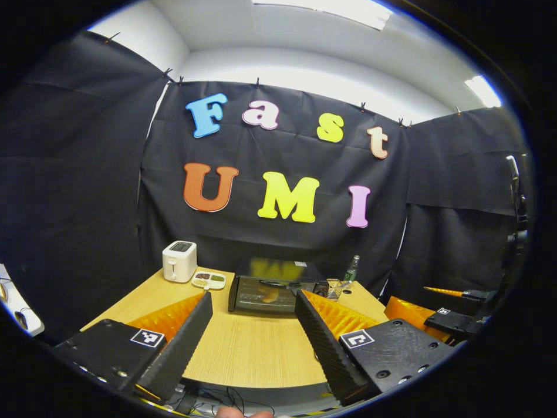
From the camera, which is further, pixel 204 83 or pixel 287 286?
pixel 204 83

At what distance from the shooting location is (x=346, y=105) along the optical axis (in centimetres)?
108.6

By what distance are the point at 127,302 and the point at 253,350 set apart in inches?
18.17

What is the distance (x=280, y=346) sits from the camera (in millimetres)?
415

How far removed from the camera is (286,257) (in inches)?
41.71

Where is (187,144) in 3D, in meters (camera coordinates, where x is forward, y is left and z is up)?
(0.933, 0.514, 0.428)

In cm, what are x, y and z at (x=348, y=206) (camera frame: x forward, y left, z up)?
(110.4, -43.3, 2.0)

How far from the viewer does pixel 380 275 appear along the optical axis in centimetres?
114.0

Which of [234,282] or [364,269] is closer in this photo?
[234,282]

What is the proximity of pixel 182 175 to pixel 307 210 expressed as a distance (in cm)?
75.1

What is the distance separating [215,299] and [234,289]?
17.4 centimetres

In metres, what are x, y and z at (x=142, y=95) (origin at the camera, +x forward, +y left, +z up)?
(0.648, 0.729, 0.742)

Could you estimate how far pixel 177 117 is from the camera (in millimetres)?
887

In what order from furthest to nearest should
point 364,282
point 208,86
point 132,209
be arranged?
point 364,282
point 208,86
point 132,209

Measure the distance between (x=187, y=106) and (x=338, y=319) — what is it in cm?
128.0

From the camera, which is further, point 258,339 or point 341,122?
point 341,122

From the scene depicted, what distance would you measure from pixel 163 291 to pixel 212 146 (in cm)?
88.4

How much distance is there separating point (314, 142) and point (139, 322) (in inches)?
45.82

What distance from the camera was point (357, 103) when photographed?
3.631 ft

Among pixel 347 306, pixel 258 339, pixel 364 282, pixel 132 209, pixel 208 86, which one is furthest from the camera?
pixel 364 282

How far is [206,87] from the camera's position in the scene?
910 mm

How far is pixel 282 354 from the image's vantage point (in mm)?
377

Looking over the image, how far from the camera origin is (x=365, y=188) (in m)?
1.105
